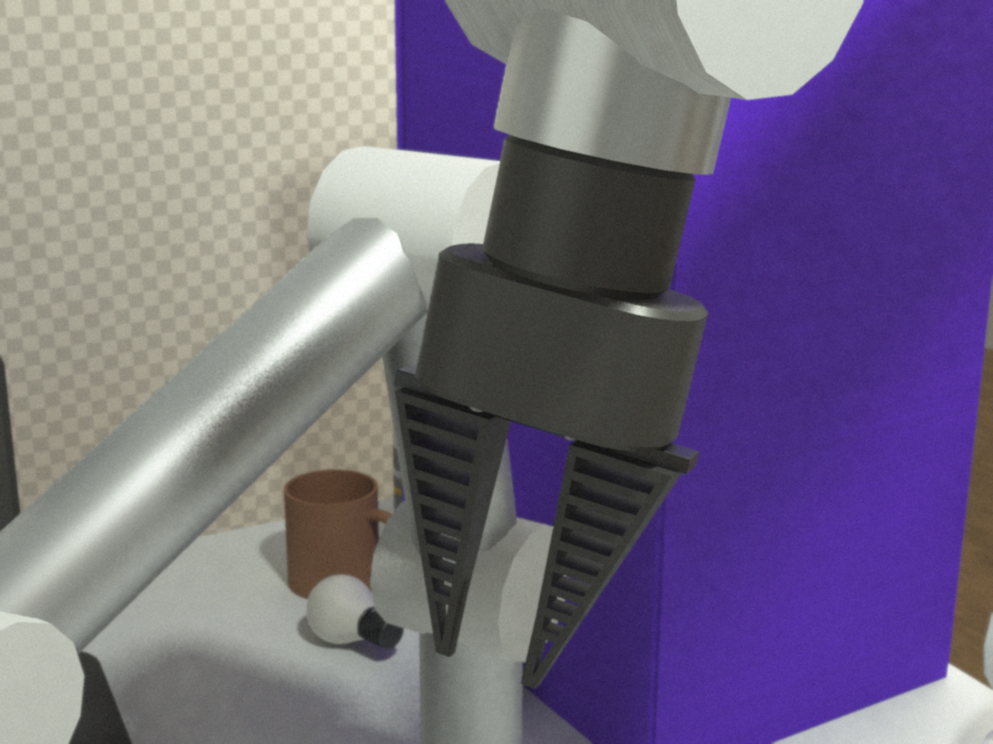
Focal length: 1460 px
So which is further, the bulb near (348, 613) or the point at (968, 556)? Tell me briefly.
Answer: The point at (968, 556), by depth.
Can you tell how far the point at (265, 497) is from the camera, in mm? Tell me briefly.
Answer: The camera is 1635 mm from the point at (265, 497).
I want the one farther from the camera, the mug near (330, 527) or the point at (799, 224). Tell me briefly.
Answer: Farther: the mug near (330, 527)
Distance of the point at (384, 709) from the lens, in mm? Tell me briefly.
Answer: About 1036 mm.
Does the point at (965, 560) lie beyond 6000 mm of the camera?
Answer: no
